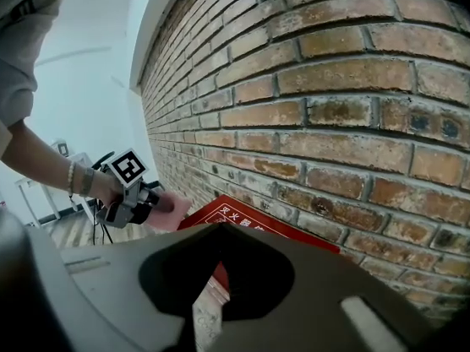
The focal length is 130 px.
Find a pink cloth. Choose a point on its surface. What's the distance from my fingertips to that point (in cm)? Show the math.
Where the fingertips would meet: pixel (215, 223), depth ≈ 10.7 cm
Pink cloth: pixel (163, 219), depth ≈ 29.4 cm
Ahead = object depth − fingertip depth = 29.4 − 10.7 = 18.7 cm
Right of the fingertips ≈ -14.6 cm
Down from the fingertips ≈ 9.2 cm
Total distance = √(ahead² + right² + down²) = √(18.7² + (-14.6)² + 9.2²) = 25.4 cm
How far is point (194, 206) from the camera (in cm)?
80.1
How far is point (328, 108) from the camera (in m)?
0.165
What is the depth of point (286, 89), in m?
0.210
